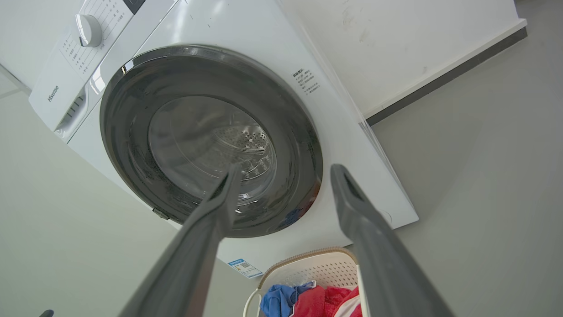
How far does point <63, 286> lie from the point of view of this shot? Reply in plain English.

Point <63, 286> appears at a camera distance of 0.910m.

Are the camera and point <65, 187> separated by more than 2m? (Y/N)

N

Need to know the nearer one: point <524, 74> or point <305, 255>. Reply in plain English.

Between point <305, 255> and point <524, 74>, the nearer to the camera turns out to be point <305, 255>.

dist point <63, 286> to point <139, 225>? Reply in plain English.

Point <139, 225> lies at a distance from point <63, 286> of about 0.423m.

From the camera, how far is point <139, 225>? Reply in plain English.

Point <139, 225> appears at a camera distance of 1.289m.

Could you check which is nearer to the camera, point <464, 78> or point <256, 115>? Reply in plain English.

Looking at point <464, 78> and point <256, 115>, the camera sits closer to point <256, 115>.

